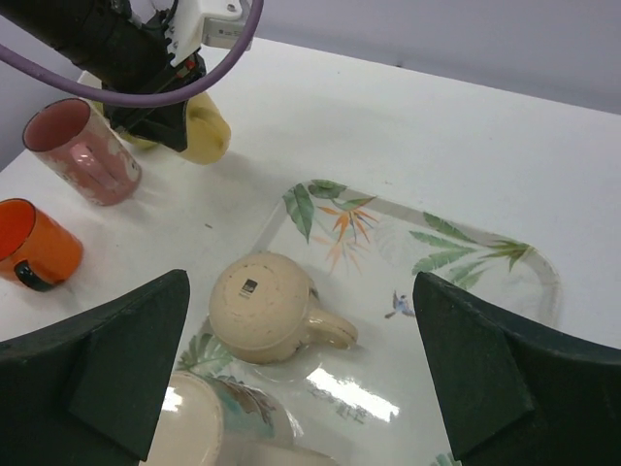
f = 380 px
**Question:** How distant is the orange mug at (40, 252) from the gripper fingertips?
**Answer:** 40.8 centimeters

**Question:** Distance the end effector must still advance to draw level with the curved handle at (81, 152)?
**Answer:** 26.5 centimeters

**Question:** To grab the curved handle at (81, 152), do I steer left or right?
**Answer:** left

